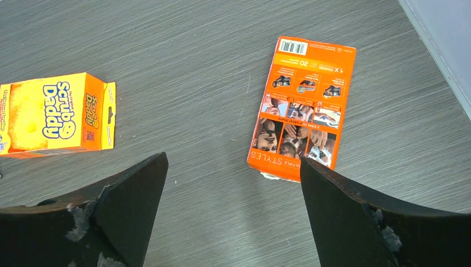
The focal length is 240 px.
(1) Determine the length of the orange printed box at (301, 113).
(A) 5.7 cm
(B) 18.0 cm
(C) 10.1 cm
(D) 32.1 cm
Solution: B
(2) how wide is the orange printed box at (301, 113), more than 22 cm?
(A) No
(B) Yes
Solution: A
(3) How far apart, point to point, are the orange printed box at (301, 113) and the Scrub Daddy box at (58, 109)?
(A) 7.8 cm
(B) 3.9 cm
(C) 32.1 cm
(D) 15.8 cm
Solution: C
(4) i need the depth for the Scrub Daddy box at (58, 109)
(A) 15.0 cm
(B) 31.9 cm
(C) 7.1 cm
Solution: B
